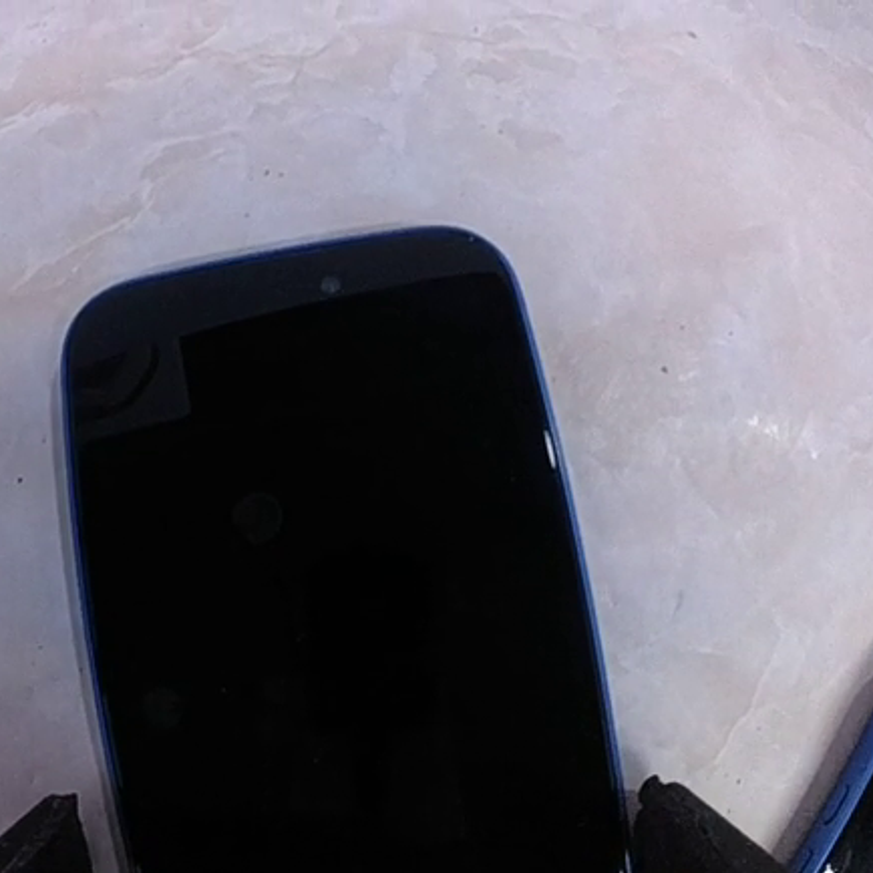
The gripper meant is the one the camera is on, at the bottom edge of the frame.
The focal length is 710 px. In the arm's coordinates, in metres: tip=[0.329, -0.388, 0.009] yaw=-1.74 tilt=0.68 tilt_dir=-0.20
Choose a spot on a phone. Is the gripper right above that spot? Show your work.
Phone: at (355, 715)
Spot straight below the gripper: (362, 834)
Gap right in the image: about -0.001 m
Gap up in the image: about 0.018 m
Image right, in the arm's axes = (cos(yaw), sin(yaw)) = (cos(-1.74), sin(-1.74)) = (-0.168, -0.986)
Image up, in the arm's axes = (-sin(yaw), cos(yaw)) = (0.986, -0.168)
Move = gap right * image right + gap up * image up = -0.001 * (-0.168, -0.986) + 0.018 * (0.986, -0.168) = (0.018, -0.002) m
Target = tip + move = (0.329, -0.388) + (0.018, -0.002) = (0.347, -0.390) m
Distance to move = sqrt(0.018^2 + (-0.002)^2) = 0.018 m
Lined up (within 0.02 m)? 0.018 < 0.02, so yes
